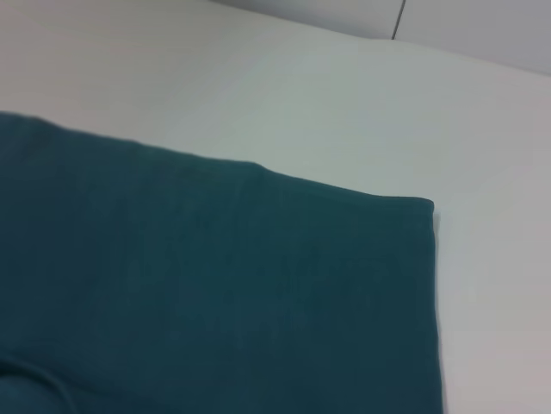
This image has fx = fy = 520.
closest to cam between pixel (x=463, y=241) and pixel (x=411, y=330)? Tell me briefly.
pixel (x=411, y=330)

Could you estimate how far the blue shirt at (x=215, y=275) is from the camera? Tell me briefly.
Approximately 36.0 centimeters.

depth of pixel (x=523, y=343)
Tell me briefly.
Maybe 35.1 centimeters.

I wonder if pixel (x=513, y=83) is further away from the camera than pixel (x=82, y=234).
yes

